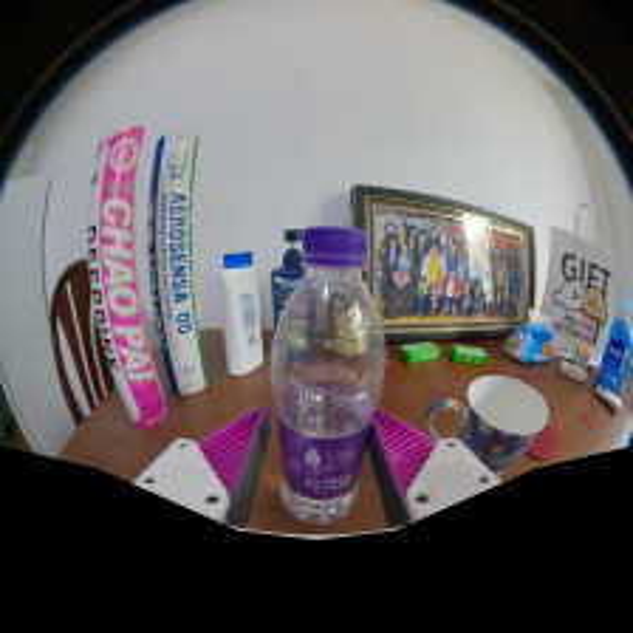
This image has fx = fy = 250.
How far is point (481, 292) from me, looking through this camera? Approx. 53.8 cm.
What is the direct line distance between point (182, 340) and the wooden table near (148, 430)? Approx. 14.0 cm.
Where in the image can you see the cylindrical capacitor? Not in this picture.
Where in the image do you see a mug, and how far from the camera (in cm)? (498, 419), 18.8 cm
Give a pixel on the white bottle, and its distance along the optical axis in cm. (241, 312), 37.4 cm
Locate a dark container with one point. (289, 269)
